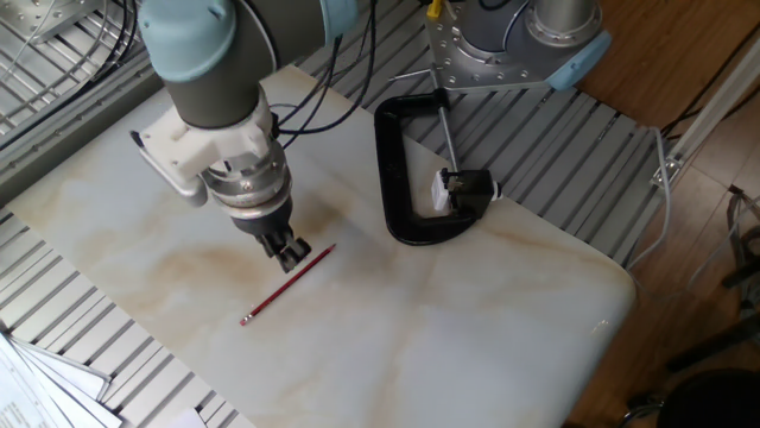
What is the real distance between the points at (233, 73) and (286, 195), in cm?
19.4
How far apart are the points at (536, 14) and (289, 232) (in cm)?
49.8
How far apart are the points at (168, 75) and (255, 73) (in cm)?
7.2
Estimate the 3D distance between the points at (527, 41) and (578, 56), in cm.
8.4
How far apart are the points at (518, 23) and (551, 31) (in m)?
0.090
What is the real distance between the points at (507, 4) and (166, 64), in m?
0.642
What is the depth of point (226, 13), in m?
0.432
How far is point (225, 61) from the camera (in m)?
0.447
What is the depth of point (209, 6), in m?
0.427
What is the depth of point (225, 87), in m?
0.463
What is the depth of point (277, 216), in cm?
62.5
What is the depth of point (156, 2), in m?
0.434
